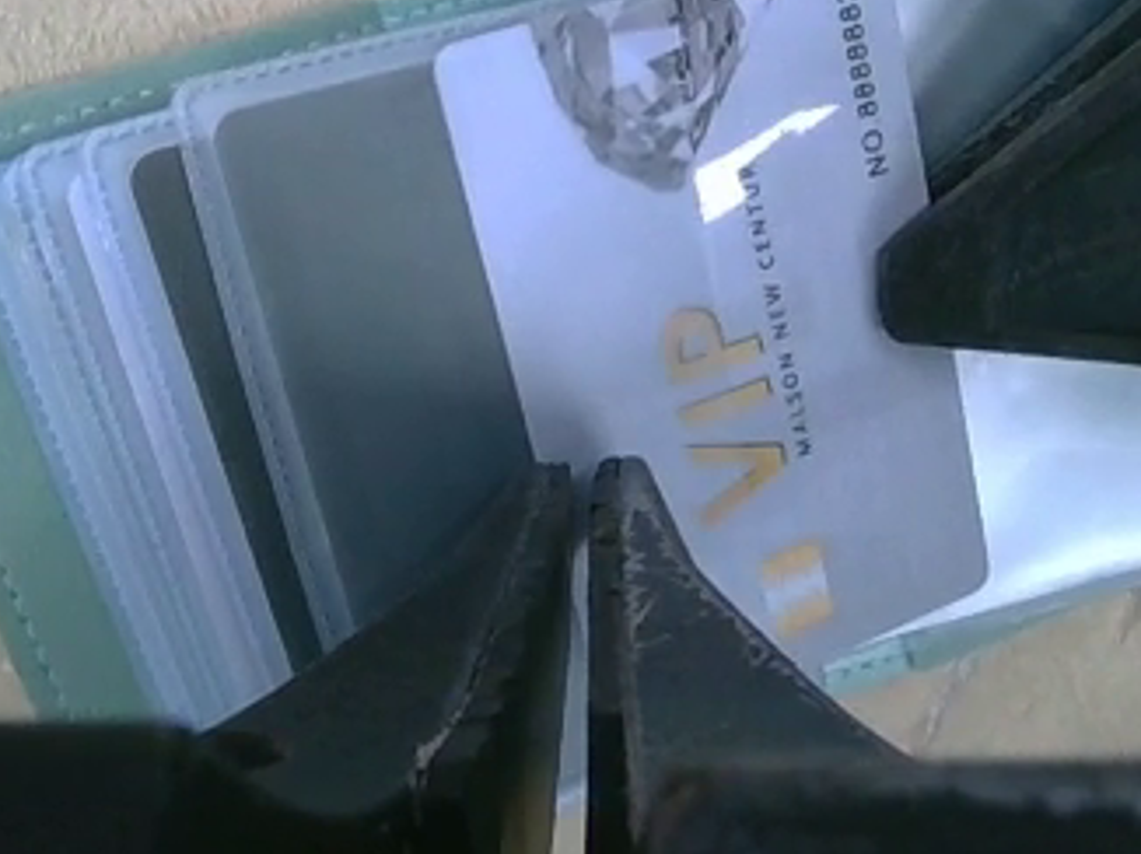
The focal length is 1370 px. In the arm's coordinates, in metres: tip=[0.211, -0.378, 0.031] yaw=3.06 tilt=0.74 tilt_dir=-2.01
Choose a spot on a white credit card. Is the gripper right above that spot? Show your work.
White credit card: pixel (687, 162)
Where the gripper would land: (536, 445)
Gap right in the picture ≈ 0.013 m
Gap up in the picture ≈ 0.035 m
Picture right, in the arm's axes = (cos(yaw), sin(yaw)) = (cos(3.06), sin(3.06)) = (-0.997, 0.082)
Picture up, in the arm's axes = (-sin(yaw), cos(yaw)) = (-0.082, -0.997)
Move = gap right * picture right + gap up * picture up = 0.013 * (-0.997, 0.082) + 0.035 * (-0.082, -0.997) = (-0.016, -0.034) m
Goal = tip + move = (0.211, -0.378) + (-0.016, -0.034) = (0.195, -0.412) m
Distance to move = sqrt((-0.016)^2 + (-0.034)^2) = 0.038 m
Lined up (within 0.02 m)? 0.038 >= 0.02, so no
